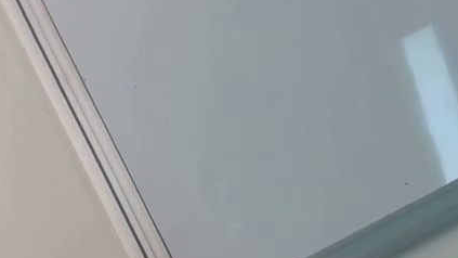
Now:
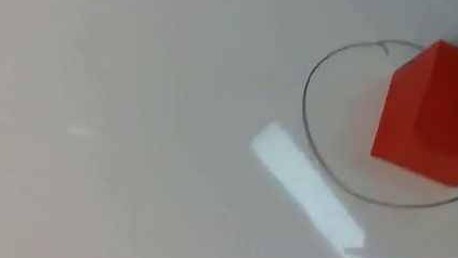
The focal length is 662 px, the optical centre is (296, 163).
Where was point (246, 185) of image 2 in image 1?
out of view
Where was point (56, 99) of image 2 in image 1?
out of view
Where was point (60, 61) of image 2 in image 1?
out of view
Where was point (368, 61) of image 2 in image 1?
out of view
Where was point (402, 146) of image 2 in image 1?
out of view
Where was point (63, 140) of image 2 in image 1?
out of view
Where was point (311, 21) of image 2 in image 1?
out of view
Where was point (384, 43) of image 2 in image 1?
out of view
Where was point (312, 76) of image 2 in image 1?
out of view
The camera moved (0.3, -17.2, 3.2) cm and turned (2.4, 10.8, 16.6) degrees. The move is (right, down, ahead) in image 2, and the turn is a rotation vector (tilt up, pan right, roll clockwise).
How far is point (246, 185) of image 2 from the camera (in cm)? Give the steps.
Same point in image 1: out of view, so can't triangulate
Depth by eye ≈ 32.9 cm
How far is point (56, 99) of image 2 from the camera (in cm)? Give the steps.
Same point in image 1: out of view, so can't triangulate
Depth by eye ≈ 31.4 cm
